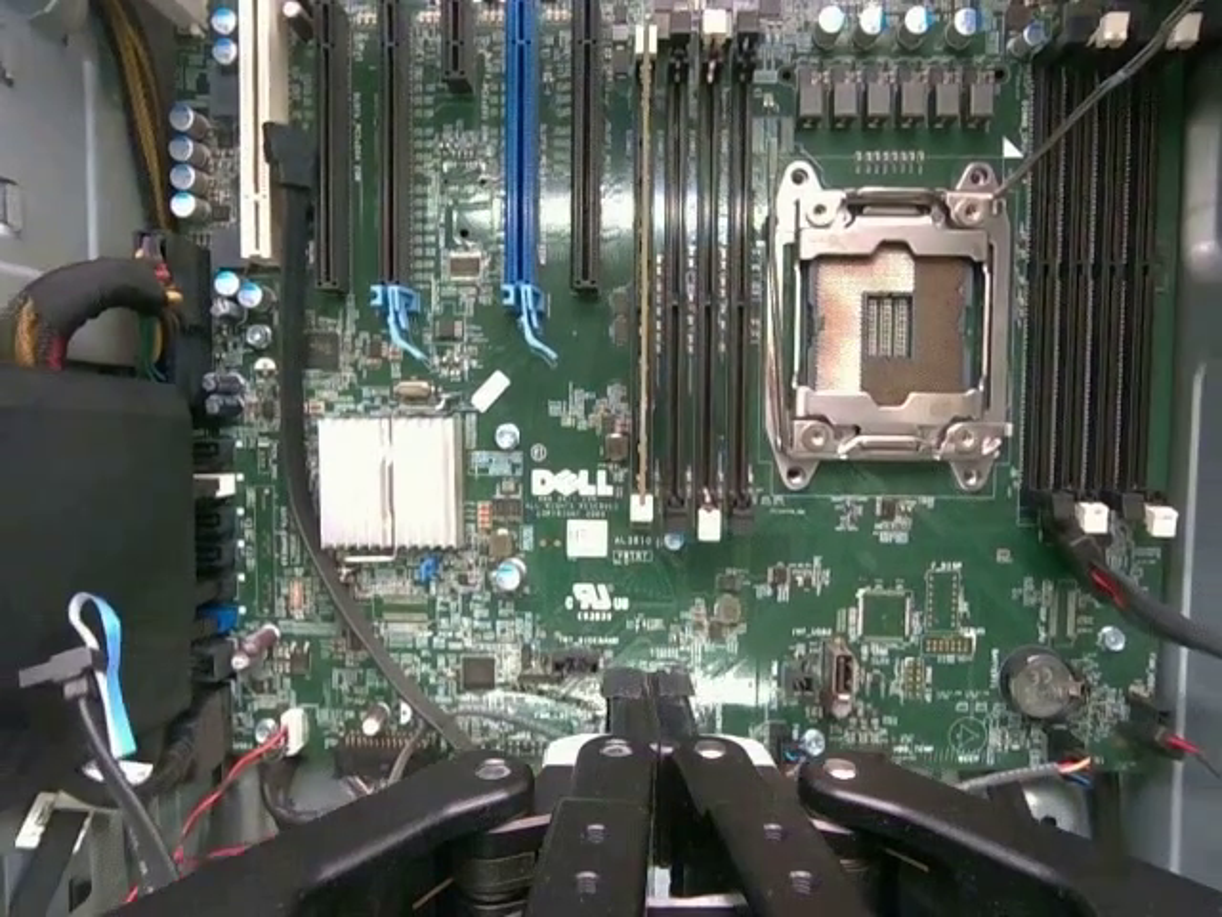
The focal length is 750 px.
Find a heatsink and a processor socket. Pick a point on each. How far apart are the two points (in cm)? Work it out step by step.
Heatsink: pixel (388, 469), depth ≈ 23.8 cm
Processor socket: pixel (888, 277), depth ≈ 23.5 cm
Difference in the image plane ≈ 16.9 cm
Depth difference = 23.8 - 23.5 = 0.3 cm
Distance = sqrt(difference in the image plane^2 + depth difference^2) = sqrt(16.9^2 + 0.3^2) = 16.9 cm
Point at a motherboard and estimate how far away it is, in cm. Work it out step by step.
Pixel: (711, 377)
Opposite edges: (212, 374), (1169, 387)
Apparent span = sqrt((1169 - 212)^2 + (387 - 374)^2) = 957 px
Actual span ≈ 30.5 cm
Distance = focal length * actual span / apparent span = 750 * 30.5 / 957 = 23.9 cm
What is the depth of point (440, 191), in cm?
24.2
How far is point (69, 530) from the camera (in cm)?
17.5
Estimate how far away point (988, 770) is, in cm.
24.5
